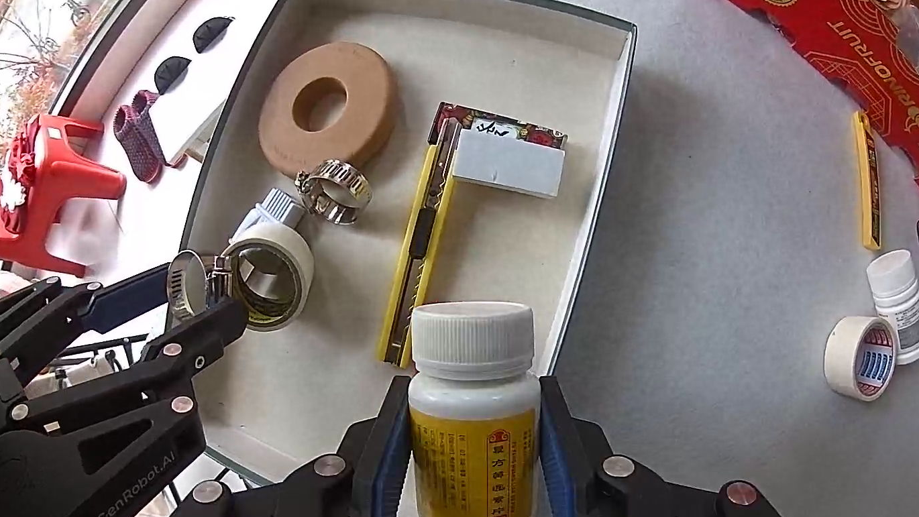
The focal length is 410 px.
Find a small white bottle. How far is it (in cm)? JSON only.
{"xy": [472, 393], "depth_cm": 9.2}
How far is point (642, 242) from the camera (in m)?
0.204
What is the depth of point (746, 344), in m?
0.197
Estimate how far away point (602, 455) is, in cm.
8.1
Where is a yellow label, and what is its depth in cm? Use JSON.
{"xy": [472, 466], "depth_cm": 9.0}
